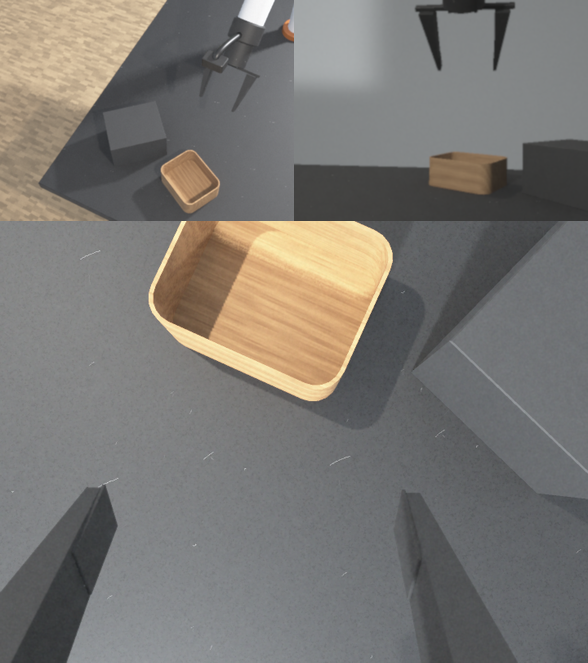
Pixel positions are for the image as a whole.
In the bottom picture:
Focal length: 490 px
- Is the bin seen at (272,296) at less than 600 millimeters from the camera?
- yes
- Tell me the distance from the camera to the surface at (477,446). Report lengths in millimetres.
- around 349 millimeters
- Which is closer to the camera if you compare the surface at (336,428) and the box seen at (526,365)?
- the box seen at (526,365)
- camera to the surface at (417,356) distance pls
Report lengths in millimetres.
- around 352 millimeters
- How far is it from the surface at (417,356) over to the surface at (507,512)? Report lengths in millimetres.
- around 127 millimeters
- Depth reading at the surface at (467,466)? Report lengths in millimetres.
- around 348 millimeters
- Please tell me the depth of the surface at (275,456) as seen from the camera. Report lengths in millimetres.
- around 349 millimeters
